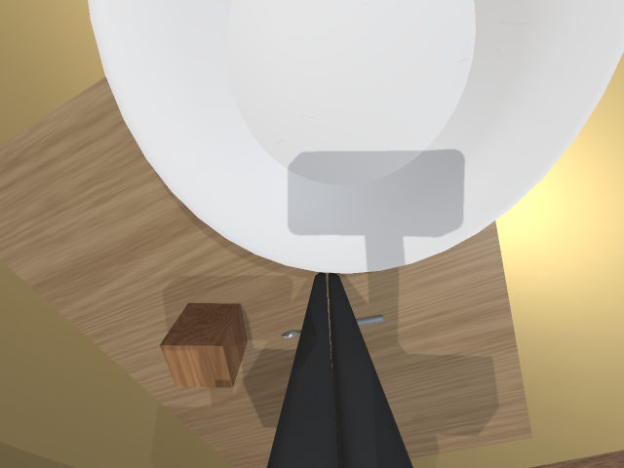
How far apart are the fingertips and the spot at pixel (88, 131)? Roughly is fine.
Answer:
125mm.
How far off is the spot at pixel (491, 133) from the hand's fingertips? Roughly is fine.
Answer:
90mm.
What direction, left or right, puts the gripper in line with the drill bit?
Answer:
Right.
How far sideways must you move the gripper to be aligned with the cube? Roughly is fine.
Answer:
59mm left.
